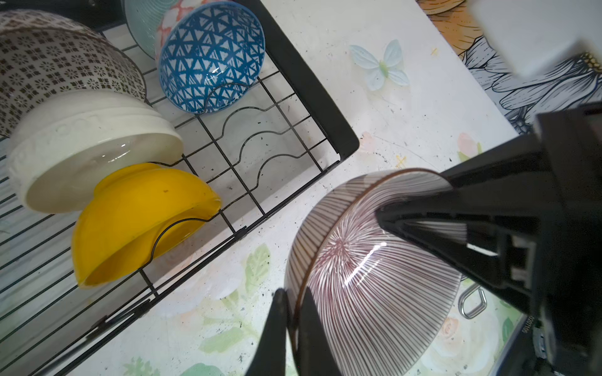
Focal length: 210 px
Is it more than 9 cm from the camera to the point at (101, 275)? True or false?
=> True
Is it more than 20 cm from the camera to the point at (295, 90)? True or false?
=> True
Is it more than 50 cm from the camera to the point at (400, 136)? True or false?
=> False
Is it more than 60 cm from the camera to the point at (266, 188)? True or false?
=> False
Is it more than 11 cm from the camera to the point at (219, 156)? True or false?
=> True
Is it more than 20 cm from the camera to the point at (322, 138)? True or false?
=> True
